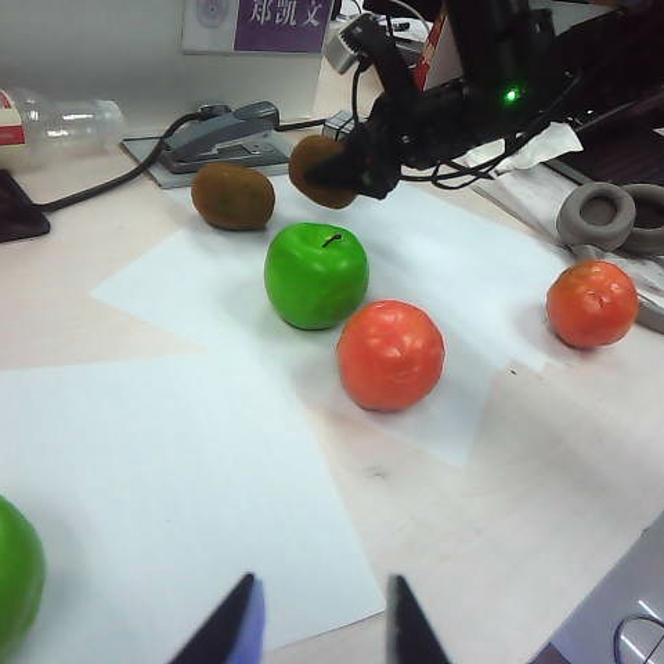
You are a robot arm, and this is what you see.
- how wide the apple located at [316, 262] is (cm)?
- 7.6 centimeters
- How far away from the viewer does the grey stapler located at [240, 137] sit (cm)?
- 63.7 centimeters
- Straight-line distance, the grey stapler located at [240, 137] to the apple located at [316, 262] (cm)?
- 25.6 centimeters
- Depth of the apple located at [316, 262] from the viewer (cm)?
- 45.1 centimeters
